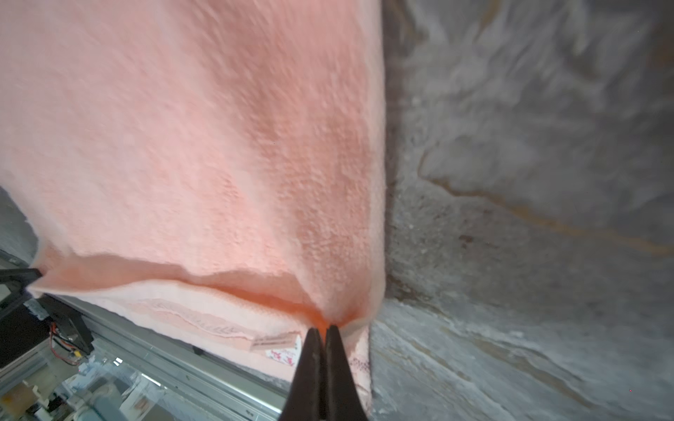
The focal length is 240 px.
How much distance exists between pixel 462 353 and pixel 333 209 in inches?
3.19

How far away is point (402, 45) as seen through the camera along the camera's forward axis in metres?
0.068

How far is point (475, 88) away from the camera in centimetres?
6.5

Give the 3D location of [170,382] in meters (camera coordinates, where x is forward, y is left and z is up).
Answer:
(0.269, 0.171, -0.189)

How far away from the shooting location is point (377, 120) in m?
0.077

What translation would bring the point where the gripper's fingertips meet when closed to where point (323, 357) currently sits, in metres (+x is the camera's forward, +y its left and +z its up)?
(-0.018, -0.002, 0.004)

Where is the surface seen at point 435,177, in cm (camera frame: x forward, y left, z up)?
(7.8, -3.8, 0.9)

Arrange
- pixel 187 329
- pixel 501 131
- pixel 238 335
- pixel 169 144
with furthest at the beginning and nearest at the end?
pixel 187 329 → pixel 238 335 → pixel 169 144 → pixel 501 131

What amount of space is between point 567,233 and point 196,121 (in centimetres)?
12.3

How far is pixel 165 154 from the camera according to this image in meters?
0.097

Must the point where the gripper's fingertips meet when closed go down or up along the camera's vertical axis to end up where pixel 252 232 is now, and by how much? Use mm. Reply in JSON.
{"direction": "up", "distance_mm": 39}

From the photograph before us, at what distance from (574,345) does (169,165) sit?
6.47 inches

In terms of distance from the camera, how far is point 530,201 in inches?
2.78

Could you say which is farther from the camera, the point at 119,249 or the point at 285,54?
the point at 119,249

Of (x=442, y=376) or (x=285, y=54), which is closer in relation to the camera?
(x=285, y=54)

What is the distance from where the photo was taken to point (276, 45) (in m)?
0.070

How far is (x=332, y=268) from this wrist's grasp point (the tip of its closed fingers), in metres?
0.027

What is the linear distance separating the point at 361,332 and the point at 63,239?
0.253 meters

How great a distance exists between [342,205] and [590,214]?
0.238ft

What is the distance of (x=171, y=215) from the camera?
0.115 meters

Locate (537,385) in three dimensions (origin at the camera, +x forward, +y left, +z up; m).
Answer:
(0.093, -0.086, -0.066)

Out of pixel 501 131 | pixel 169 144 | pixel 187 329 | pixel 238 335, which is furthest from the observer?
pixel 187 329

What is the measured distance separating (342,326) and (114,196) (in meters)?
0.138

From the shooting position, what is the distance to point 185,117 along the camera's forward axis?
0.084 metres

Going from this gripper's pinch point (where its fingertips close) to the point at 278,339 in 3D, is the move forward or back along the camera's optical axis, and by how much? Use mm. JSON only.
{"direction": "forward", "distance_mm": 46}

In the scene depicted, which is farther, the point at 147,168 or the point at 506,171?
the point at 147,168

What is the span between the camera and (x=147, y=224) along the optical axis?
129 mm
